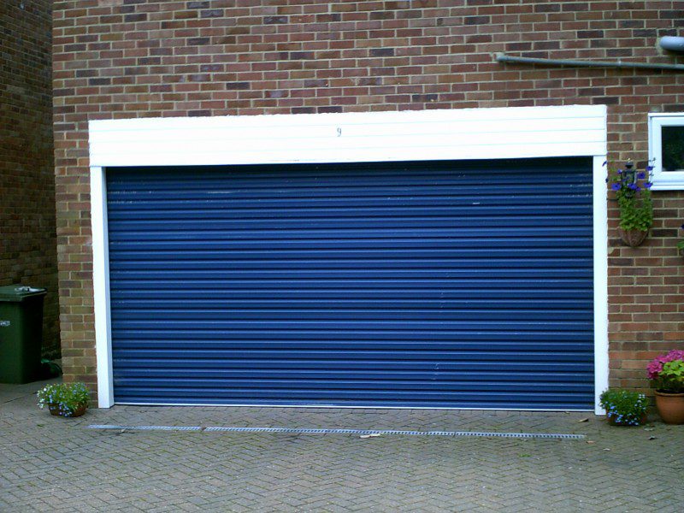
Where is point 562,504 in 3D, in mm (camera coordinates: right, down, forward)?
(1573, 1768, 5688)

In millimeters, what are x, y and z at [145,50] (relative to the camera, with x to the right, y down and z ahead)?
(-2091, -2191, 8484)

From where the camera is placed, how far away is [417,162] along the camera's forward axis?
827 cm

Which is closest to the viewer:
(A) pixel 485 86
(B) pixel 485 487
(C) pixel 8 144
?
(B) pixel 485 487

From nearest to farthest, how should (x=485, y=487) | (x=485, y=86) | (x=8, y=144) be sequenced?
(x=485, y=487) → (x=485, y=86) → (x=8, y=144)

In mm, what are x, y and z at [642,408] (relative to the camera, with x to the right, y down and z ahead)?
(2868, 1448, 7598)

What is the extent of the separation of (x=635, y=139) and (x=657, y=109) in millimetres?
368

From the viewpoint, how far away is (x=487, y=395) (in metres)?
8.33

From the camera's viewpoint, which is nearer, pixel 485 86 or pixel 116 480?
pixel 116 480

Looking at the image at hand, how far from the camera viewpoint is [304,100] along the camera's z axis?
827 cm

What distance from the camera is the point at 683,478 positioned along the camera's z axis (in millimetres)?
6145

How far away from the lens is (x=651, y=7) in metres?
7.87

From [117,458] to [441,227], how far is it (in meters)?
3.90

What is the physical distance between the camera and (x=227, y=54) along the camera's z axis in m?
8.37

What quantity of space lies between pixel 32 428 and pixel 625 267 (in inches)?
242

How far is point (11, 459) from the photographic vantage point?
700cm

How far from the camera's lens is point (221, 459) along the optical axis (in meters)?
6.88

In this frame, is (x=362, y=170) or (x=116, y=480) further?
(x=362, y=170)

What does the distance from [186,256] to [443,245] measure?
2781mm

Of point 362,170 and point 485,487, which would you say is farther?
point 362,170

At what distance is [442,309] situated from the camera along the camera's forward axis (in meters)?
8.34

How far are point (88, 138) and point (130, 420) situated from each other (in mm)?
3043

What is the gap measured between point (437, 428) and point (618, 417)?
5.62 feet
